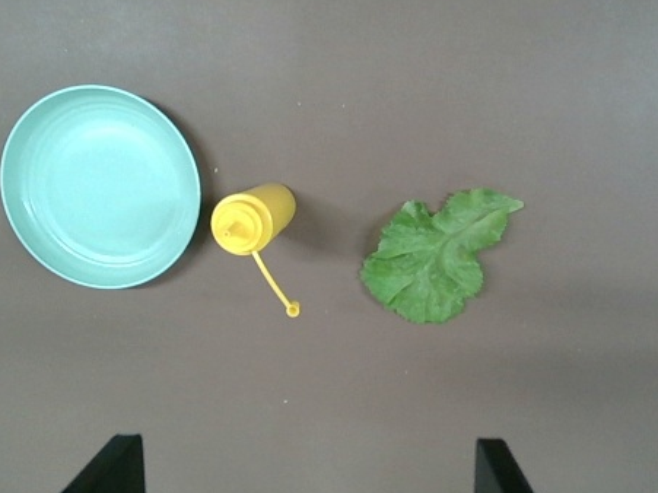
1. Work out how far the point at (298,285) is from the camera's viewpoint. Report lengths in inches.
23.1 inches
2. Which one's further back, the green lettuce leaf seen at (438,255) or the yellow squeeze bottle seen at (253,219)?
The green lettuce leaf
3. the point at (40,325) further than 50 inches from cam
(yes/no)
No
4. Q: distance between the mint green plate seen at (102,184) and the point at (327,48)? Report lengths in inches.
10.3 inches
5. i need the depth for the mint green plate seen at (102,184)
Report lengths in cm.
57.5 centimetres
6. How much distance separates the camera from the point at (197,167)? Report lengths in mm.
569 millimetres
